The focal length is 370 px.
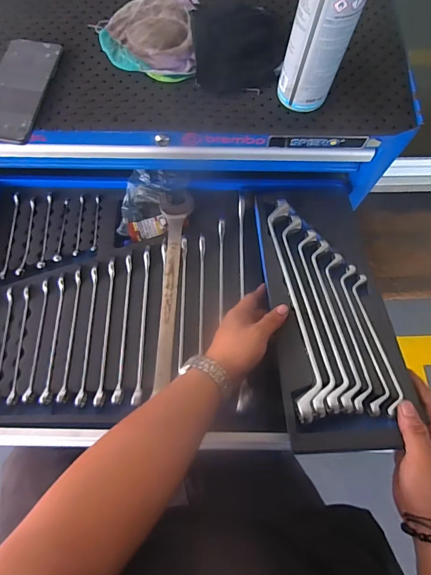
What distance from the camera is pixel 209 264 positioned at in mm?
588

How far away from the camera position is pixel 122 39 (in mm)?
496

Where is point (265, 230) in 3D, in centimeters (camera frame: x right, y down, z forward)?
(7.6, -8.7, 56.9)

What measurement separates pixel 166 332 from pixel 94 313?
0.388 feet

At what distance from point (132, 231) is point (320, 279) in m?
0.304

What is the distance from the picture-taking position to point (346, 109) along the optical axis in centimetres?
49.5

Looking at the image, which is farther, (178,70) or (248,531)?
(178,70)

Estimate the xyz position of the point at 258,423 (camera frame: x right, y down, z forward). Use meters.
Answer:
(0.056, 0.180, 0.508)

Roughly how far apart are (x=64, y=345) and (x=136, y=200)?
0.258 m

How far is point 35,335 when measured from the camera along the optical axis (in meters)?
0.546

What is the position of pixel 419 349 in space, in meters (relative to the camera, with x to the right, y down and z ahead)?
(0.733, 0.222, 1.403)

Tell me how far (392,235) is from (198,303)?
1.209 metres

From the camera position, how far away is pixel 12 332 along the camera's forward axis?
1.786 ft

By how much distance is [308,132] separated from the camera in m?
0.486

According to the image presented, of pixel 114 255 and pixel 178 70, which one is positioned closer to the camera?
pixel 178 70

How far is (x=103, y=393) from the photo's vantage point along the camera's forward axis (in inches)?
20.86

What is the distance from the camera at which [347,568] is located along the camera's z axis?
0.431 m

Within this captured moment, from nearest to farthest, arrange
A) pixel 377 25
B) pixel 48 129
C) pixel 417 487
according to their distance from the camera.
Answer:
pixel 417 487 → pixel 48 129 → pixel 377 25

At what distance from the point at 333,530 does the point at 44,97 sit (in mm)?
650

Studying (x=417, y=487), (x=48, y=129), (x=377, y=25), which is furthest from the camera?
(x=377, y=25)

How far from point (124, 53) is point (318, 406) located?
20.15 inches

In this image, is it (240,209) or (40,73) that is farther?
(240,209)

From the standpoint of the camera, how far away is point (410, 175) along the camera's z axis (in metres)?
1.521
